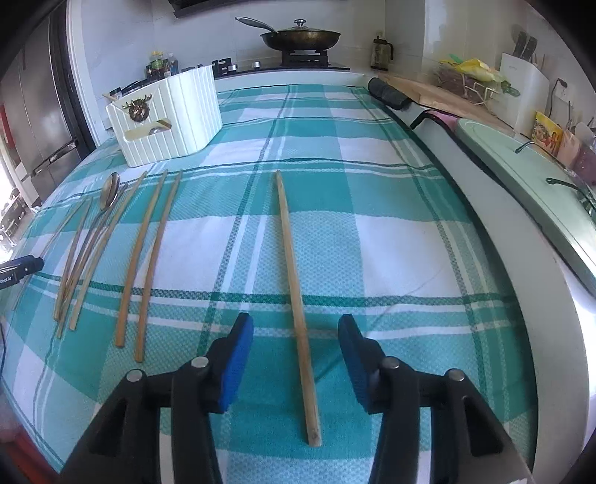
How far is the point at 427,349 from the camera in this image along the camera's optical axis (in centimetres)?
11.2

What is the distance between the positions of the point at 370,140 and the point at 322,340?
28.1cm

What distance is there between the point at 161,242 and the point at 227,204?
7.1 centimetres

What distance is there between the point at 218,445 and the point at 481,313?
0.185 metres

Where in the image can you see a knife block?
[521, 81]

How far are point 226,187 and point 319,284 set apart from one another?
145 millimetres

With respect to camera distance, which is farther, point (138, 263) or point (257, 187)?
point (257, 187)

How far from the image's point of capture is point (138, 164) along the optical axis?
0.957 feet

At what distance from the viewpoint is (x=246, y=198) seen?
0.210 meters

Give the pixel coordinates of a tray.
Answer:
(528, 179)

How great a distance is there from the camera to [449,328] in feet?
0.384

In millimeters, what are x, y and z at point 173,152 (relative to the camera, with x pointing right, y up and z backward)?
(-179, 156, -281)

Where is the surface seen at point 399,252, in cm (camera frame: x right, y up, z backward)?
(7.8, 0.4, -15.9)

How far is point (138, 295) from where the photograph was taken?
0.481 feet

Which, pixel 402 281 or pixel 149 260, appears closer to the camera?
pixel 402 281

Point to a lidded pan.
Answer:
(300, 37)

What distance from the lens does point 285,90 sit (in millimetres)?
526

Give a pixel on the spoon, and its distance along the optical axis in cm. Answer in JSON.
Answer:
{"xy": [109, 193], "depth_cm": 22.8}

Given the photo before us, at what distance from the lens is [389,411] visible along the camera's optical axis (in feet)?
0.170

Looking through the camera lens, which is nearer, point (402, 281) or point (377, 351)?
point (377, 351)

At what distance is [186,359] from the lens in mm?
118
